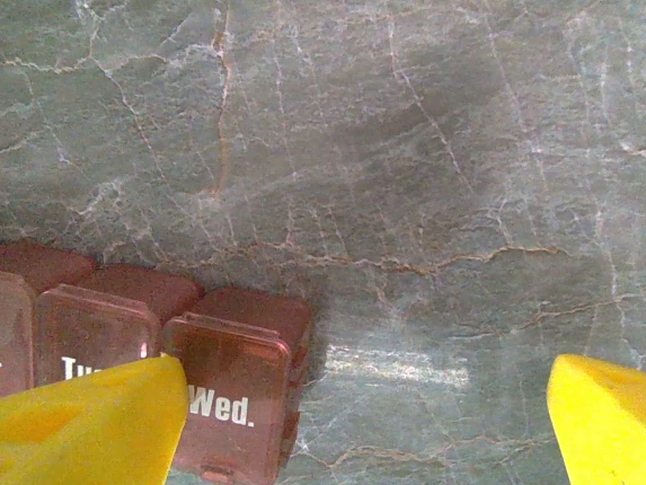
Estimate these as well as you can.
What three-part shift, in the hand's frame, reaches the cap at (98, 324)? Left: 57 mm; up: 10 mm; forward: 4 mm
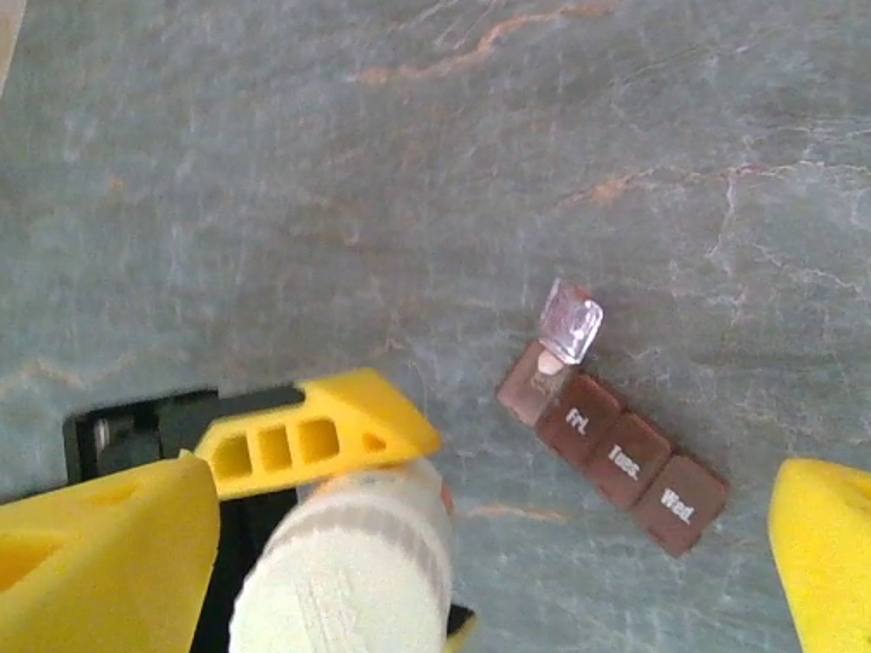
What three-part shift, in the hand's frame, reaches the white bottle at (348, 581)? Left: 28 mm; down: 43 mm; forward: 18 mm
